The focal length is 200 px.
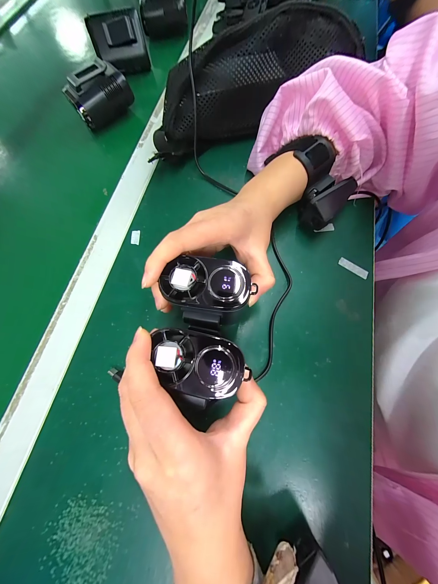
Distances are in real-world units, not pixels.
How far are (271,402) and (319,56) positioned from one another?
0.403m

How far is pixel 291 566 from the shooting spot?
125mm

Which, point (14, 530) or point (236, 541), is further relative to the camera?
point (14, 530)

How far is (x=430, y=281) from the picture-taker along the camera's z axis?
0.185 m

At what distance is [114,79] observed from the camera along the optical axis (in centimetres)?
28.2

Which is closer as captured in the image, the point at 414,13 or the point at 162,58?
the point at 414,13

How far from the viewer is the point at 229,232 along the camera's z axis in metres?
0.153

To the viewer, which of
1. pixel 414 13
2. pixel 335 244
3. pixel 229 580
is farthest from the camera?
pixel 414 13

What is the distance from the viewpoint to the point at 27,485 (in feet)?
0.581

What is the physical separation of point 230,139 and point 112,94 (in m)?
0.180

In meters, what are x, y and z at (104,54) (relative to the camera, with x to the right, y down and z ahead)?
(-0.184, -0.383, 0.325)

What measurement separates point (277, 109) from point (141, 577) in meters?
0.446

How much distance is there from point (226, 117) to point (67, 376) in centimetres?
35.8

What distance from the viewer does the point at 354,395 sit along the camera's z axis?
7.79 inches

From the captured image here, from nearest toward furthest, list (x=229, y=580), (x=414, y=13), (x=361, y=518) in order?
(x=229, y=580), (x=361, y=518), (x=414, y=13)

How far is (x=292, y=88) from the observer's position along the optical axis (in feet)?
0.679

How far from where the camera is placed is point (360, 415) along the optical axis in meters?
0.195

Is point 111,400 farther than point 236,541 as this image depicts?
Yes

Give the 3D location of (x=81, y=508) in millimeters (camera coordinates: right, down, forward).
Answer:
(-117, 184, 171)

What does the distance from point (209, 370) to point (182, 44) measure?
611 mm

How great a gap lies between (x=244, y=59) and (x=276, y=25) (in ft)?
0.148

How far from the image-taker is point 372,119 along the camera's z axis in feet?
0.673

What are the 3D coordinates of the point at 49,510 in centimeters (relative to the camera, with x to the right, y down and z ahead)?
(-14.4, 18.6, 17.2)
